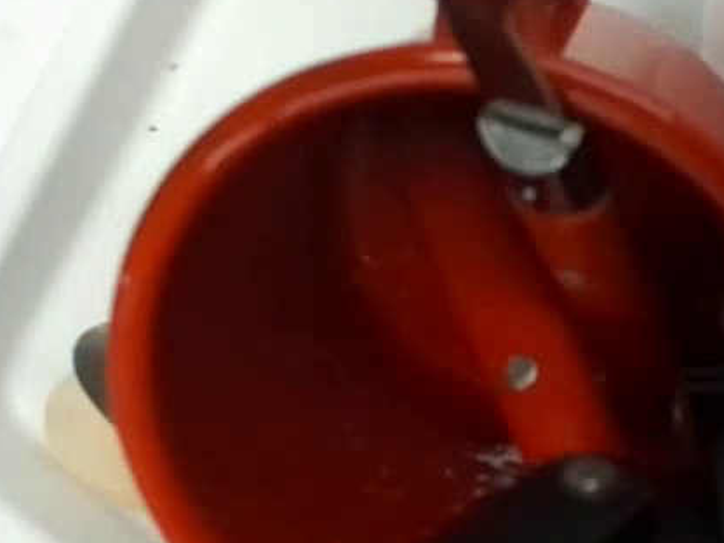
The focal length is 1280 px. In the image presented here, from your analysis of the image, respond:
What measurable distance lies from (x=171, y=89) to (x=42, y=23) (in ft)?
0.130

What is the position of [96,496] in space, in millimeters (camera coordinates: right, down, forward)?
(-65, 56, 334)

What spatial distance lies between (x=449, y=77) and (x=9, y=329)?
221 millimetres

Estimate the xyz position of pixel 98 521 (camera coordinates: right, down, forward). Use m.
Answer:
(-0.063, 0.061, 0.328)

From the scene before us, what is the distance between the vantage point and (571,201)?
0.494 ft

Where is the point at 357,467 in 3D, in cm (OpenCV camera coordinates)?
(0.0, 3.1, 20.3)

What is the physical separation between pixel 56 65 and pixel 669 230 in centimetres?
17.7

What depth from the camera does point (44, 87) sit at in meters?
0.309

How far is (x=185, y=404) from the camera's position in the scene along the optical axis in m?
0.177

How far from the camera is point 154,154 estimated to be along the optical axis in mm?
322

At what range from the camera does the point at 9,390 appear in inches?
13.46

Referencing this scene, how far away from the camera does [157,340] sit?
16.8cm

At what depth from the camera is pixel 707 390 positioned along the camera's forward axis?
0.506 ft

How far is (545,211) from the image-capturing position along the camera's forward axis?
0.153 metres

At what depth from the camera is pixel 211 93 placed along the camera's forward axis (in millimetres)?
314
